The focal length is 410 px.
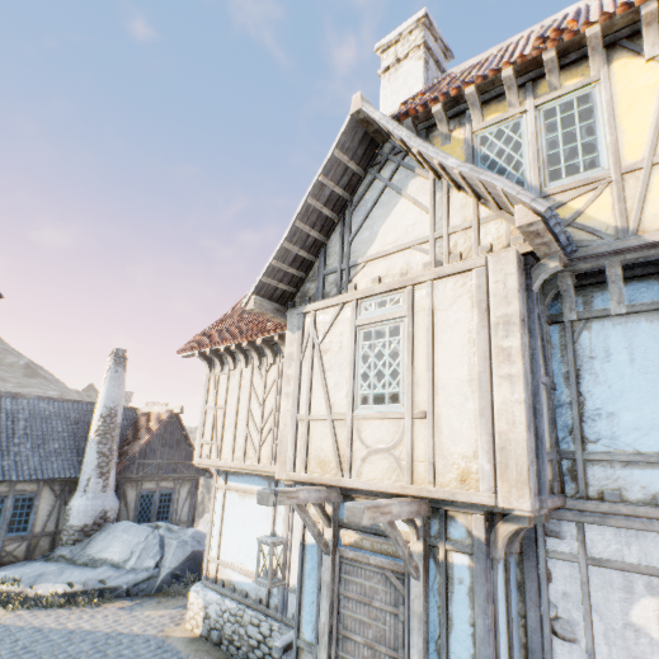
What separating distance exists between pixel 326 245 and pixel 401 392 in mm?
3389

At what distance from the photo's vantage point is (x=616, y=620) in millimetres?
4381

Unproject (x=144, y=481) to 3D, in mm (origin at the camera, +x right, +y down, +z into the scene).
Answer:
(-7807, 6433, 16470)

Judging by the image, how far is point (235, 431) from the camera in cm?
962

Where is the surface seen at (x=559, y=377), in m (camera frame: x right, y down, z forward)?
(3.04, 0.66, 5.42)

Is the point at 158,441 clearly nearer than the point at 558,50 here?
No

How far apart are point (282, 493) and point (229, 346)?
18.3 ft

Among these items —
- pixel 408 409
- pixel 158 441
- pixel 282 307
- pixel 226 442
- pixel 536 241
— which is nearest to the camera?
pixel 536 241

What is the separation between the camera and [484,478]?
453cm

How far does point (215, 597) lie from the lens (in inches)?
364

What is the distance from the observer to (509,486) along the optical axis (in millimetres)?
4373

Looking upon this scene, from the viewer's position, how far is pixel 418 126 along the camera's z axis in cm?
718

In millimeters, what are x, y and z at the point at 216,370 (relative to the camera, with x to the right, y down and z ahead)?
(-3064, 1126, 10851)

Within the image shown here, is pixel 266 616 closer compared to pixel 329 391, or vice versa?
pixel 329 391

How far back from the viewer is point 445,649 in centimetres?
447

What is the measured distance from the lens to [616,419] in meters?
4.93

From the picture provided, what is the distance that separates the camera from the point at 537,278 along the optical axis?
507cm

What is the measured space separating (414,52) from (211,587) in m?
13.9

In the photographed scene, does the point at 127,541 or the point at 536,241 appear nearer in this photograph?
the point at 536,241

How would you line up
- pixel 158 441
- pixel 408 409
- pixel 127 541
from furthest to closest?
pixel 158 441
pixel 127 541
pixel 408 409

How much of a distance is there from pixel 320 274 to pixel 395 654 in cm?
583

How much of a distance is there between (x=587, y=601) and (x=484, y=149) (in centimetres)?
614

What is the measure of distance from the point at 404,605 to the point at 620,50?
24.9ft
